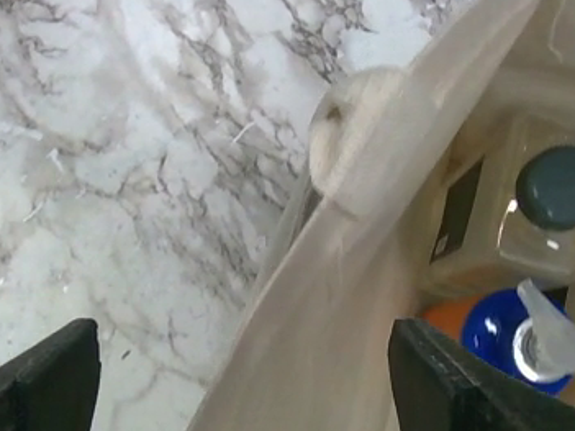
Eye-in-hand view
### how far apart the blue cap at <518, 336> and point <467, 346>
1.1 in.

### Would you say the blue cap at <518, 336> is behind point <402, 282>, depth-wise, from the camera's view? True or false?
False.

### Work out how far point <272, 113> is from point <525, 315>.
9.6 in.

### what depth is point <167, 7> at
18.8 in.

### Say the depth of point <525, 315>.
11.1 in.

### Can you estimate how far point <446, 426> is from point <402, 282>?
11.9 in.

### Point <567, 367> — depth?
10.2 in.

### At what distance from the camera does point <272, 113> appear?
18.2 in.

